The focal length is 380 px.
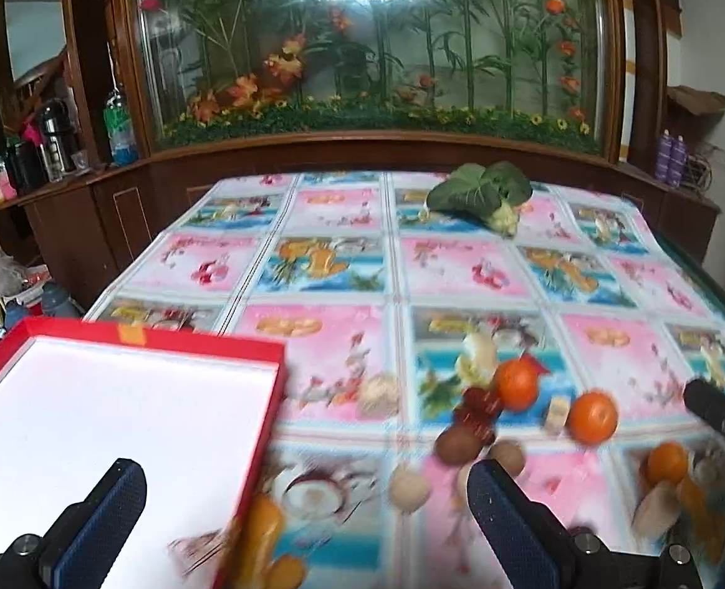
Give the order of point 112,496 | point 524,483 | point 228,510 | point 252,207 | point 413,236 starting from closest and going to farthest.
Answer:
point 112,496
point 228,510
point 524,483
point 413,236
point 252,207

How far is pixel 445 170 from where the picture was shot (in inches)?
50.98

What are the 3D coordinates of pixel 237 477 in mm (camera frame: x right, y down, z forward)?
(-67, 100, 186)

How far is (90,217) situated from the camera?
118.9cm

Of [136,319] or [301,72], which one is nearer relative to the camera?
[136,319]

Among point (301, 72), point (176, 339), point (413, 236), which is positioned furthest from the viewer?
point (301, 72)

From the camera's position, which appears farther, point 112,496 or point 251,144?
point 251,144

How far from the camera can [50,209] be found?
1154mm

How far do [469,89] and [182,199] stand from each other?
115.2cm

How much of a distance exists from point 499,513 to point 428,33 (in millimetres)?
1459

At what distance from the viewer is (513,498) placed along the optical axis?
0.276 feet

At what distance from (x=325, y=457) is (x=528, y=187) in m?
0.450

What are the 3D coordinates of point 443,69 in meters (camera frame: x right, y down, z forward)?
(0.315, -0.818, 1.202)

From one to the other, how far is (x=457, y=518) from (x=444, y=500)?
0.045 feet

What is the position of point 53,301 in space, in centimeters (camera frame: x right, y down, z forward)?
(-127.3, -1.7, 122.6)

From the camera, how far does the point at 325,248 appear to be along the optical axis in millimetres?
435

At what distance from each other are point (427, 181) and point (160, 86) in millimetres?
1209

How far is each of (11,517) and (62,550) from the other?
0.185m

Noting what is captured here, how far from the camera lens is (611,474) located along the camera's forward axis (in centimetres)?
18.9

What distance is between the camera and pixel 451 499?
0.602 ft

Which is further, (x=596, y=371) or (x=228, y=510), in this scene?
(x=596, y=371)

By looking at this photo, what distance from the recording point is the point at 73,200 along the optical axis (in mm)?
1144

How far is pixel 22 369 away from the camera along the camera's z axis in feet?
0.759
